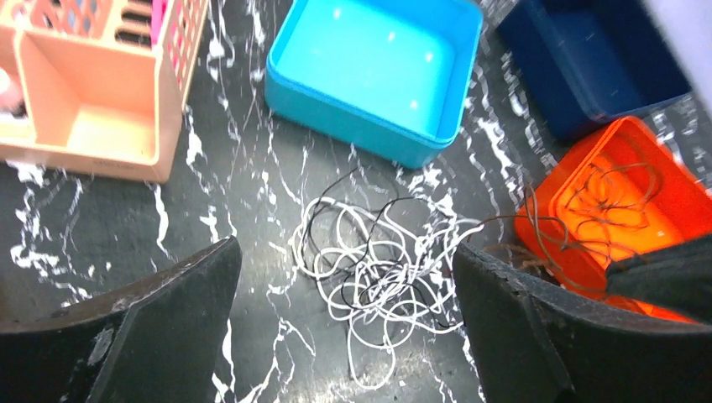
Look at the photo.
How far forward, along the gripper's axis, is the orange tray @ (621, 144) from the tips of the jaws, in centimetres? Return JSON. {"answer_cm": 25}
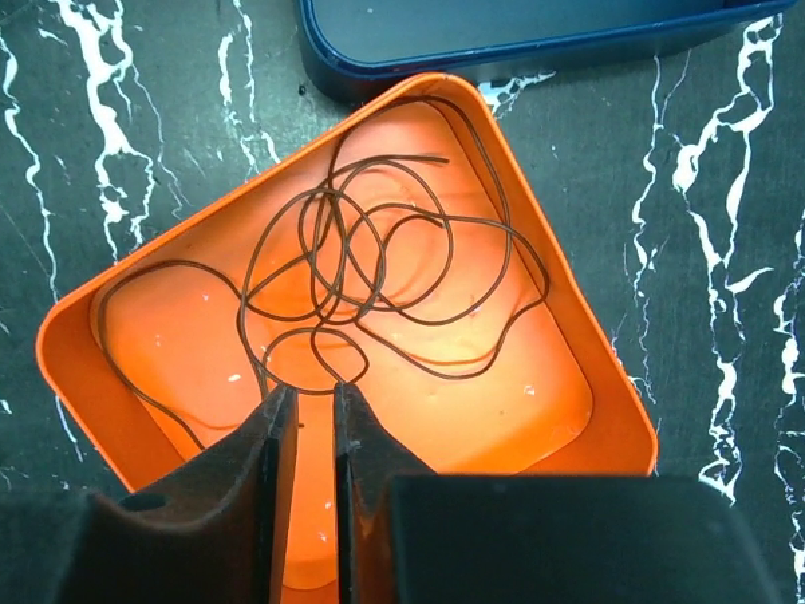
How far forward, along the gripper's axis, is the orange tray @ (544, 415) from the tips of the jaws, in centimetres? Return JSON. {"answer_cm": 6}
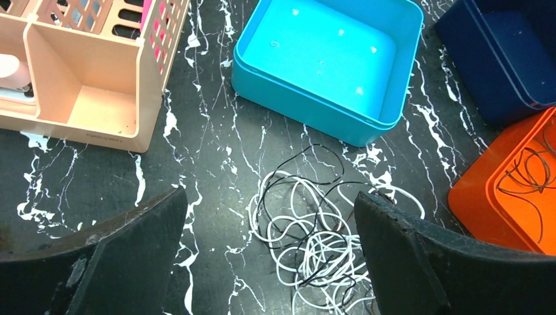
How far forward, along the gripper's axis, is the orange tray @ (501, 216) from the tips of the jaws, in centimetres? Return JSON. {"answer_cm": 5}
